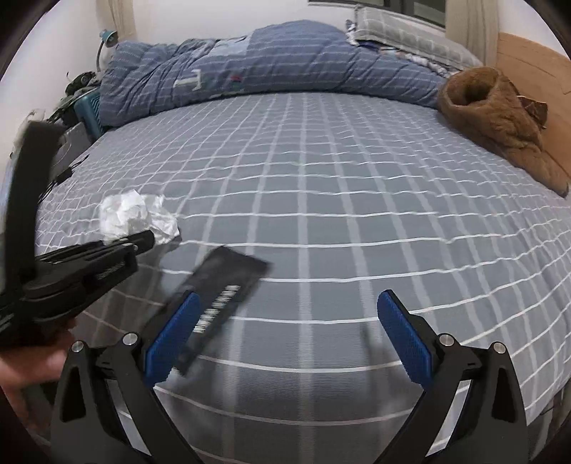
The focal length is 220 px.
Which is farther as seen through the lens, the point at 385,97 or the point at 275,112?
the point at 385,97

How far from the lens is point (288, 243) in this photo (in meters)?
0.203

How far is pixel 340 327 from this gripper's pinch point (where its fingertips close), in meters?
0.048

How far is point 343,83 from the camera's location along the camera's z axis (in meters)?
0.625

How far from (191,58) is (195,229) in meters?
0.838

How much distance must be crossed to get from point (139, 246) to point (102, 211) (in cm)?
5.0

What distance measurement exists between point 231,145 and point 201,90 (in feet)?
1.696

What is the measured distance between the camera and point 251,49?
1.834 feet

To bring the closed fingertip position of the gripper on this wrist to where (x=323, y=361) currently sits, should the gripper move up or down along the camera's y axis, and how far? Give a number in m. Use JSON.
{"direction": "down", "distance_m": 0.049}

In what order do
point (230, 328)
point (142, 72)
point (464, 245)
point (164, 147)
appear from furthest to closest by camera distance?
point (142, 72) > point (164, 147) > point (464, 245) > point (230, 328)

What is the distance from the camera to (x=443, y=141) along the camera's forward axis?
0.387 meters

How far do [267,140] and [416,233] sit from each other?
0.981ft

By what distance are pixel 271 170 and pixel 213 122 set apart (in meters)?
0.333

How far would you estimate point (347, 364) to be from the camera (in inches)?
4.85

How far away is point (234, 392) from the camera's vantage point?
0.113 metres

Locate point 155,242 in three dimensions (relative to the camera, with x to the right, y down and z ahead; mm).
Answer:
(-126, 9, 177)

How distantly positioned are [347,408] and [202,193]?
27.4cm

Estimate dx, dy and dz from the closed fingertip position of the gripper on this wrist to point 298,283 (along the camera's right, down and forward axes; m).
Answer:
(0.005, 0.004, 0.044)

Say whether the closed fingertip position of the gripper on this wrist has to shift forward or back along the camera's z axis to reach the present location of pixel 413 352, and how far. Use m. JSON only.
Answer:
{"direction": "back", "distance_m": 0.062}

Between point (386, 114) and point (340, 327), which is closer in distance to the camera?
point (340, 327)

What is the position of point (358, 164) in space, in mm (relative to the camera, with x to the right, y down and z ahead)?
(98, -99, 297)

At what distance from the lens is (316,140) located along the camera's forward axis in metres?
0.363

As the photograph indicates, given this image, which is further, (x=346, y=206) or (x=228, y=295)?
(x=346, y=206)

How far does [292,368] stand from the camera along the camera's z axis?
12.5cm

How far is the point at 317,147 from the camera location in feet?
1.124

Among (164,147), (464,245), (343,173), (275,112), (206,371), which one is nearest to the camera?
(206,371)

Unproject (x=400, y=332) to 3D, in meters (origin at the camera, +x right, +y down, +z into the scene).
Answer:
(0.049, 0.044, 0.082)
